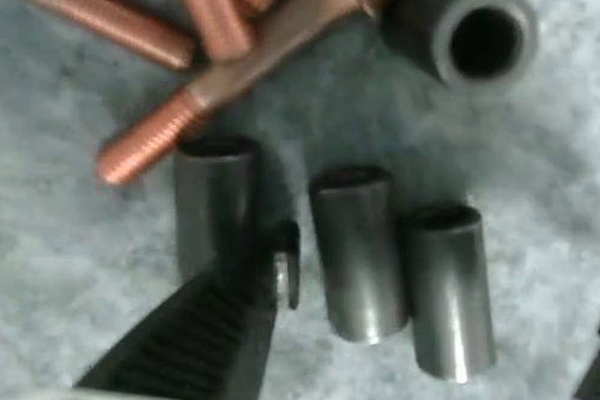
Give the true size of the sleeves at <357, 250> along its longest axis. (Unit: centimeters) Around 3.8 cm
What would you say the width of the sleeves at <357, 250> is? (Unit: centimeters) Around 1.7 cm
